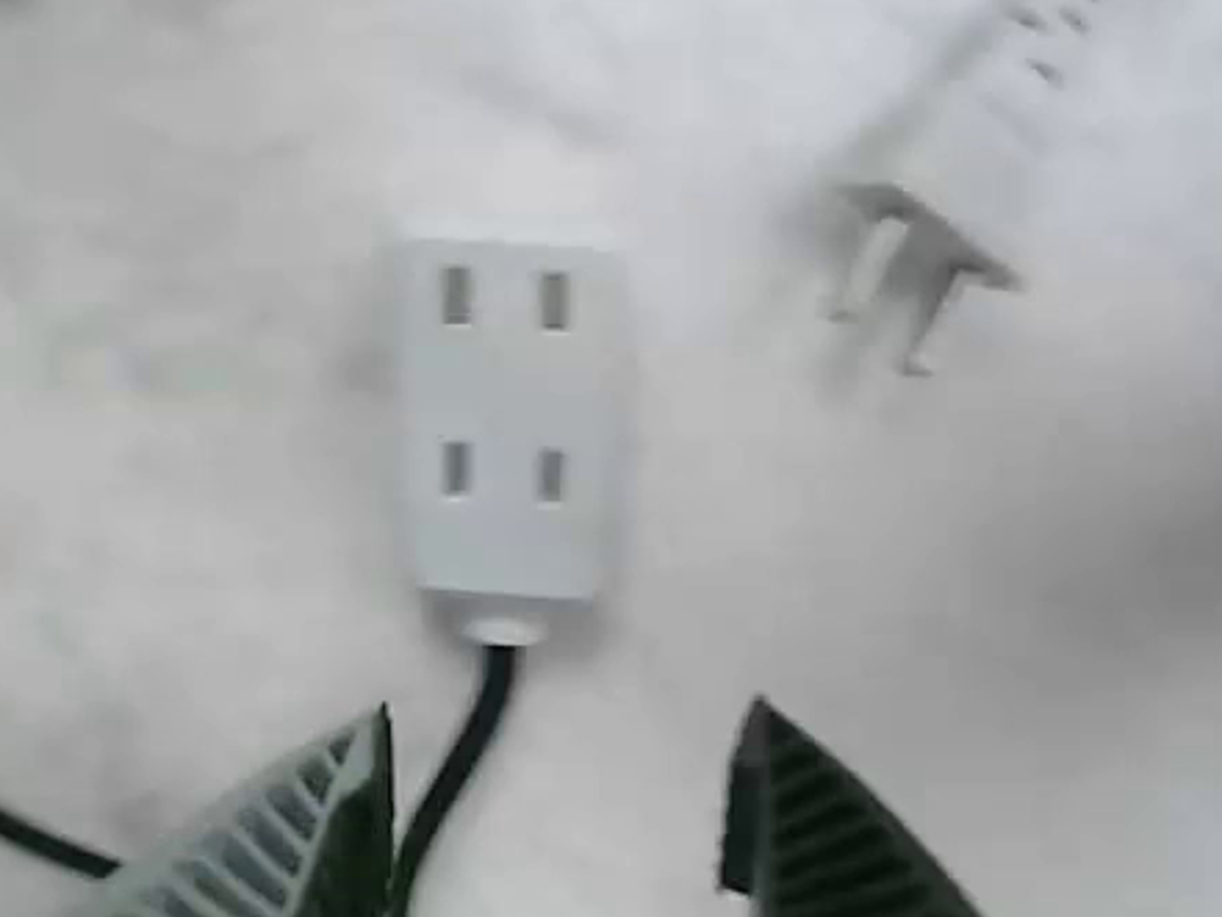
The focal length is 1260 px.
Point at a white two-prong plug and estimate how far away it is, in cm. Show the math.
Location: (943, 184)
Edge pixels: (882, 126), (1038, 175)
Apparent span = √((1038 - 882)² + (175 - 126)²) = 164 px
Actual span ≈ 1.9 cm
Depth = focal length × actual span / apparent span = 1260 × 1.9 / 164 = 14.6 cm
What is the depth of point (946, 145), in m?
0.15
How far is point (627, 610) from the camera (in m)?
0.17
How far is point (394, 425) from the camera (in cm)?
16.4
